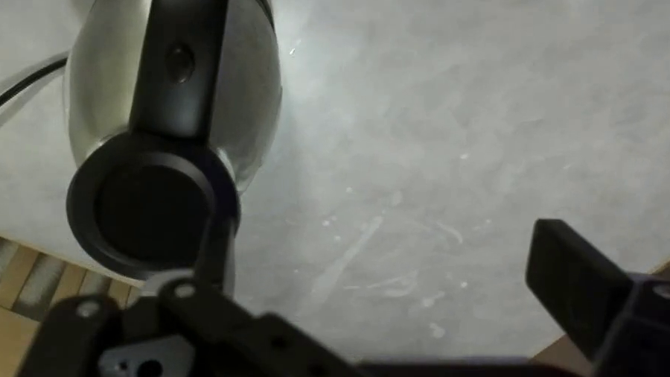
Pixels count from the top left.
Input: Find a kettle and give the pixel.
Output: [249, 90]
